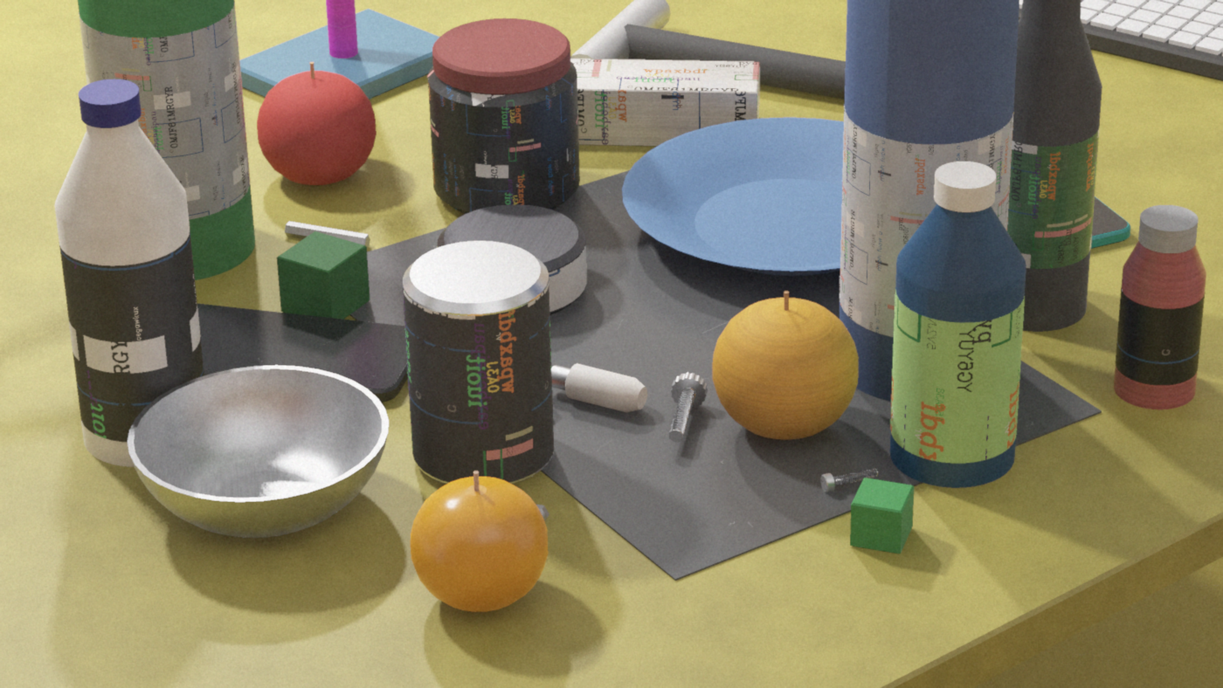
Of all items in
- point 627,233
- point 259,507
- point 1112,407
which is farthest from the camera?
point 627,233

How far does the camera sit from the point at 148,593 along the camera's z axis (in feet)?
4.769

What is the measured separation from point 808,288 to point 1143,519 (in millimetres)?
289

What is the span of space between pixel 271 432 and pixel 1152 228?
47.2 centimetres

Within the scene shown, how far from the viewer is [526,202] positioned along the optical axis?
177.8 centimetres

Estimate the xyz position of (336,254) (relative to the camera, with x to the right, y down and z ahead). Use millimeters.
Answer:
(-155, -51, 1676)

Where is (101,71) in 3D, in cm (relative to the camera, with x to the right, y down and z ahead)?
(-28.7, -15.4, 167.4)

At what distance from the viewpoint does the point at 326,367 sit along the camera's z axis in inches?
63.89

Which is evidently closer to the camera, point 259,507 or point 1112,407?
point 259,507

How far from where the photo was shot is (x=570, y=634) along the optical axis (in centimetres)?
141.8

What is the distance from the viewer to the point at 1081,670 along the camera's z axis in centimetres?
261.9

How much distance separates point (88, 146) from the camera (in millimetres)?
1488

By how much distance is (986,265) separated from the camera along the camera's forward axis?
1.467 metres

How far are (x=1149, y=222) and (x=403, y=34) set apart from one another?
2.064 ft

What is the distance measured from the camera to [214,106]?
168.9cm

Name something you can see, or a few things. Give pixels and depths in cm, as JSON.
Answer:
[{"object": "bottle", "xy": [125, 271], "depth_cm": 149.7}]

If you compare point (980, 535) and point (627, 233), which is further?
point (627, 233)

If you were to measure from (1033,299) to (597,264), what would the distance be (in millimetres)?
258
